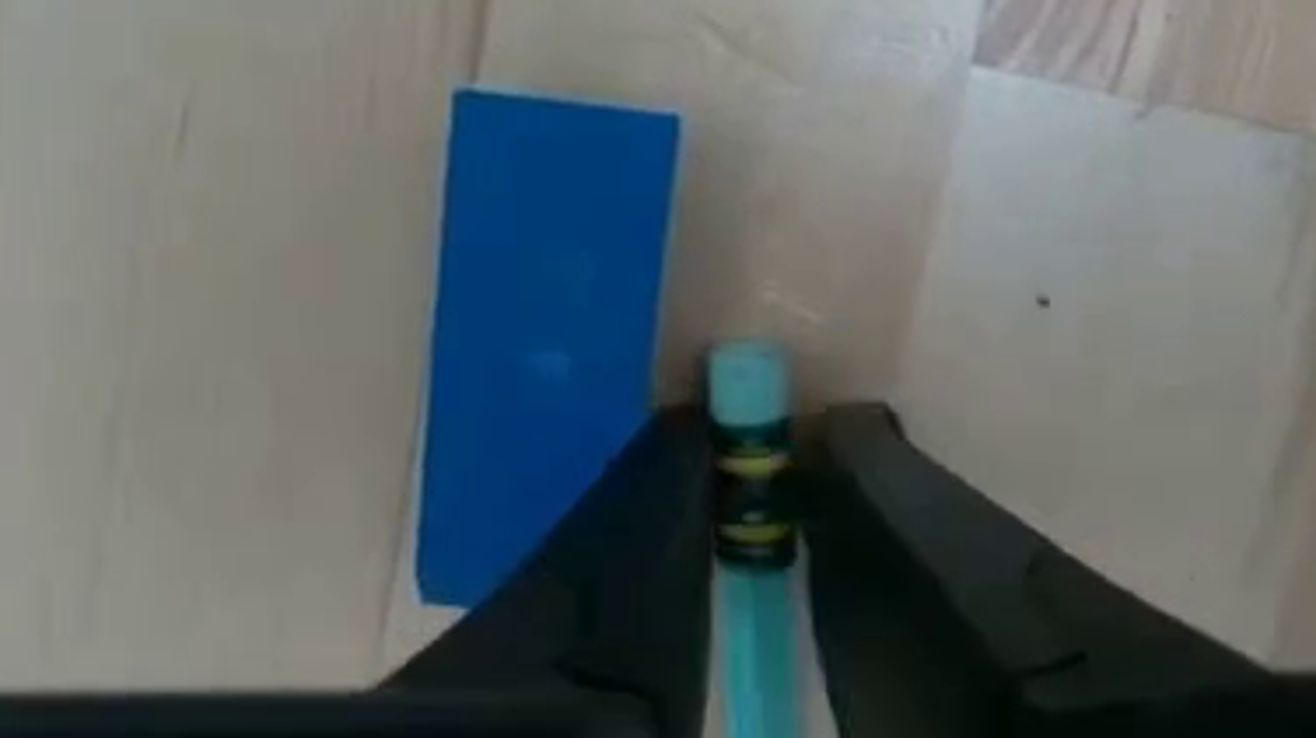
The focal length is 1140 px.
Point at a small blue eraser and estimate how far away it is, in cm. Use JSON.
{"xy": [565, 166], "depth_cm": 8.0}
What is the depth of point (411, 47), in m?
0.086
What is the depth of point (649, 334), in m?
0.082
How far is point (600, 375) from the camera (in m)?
0.083
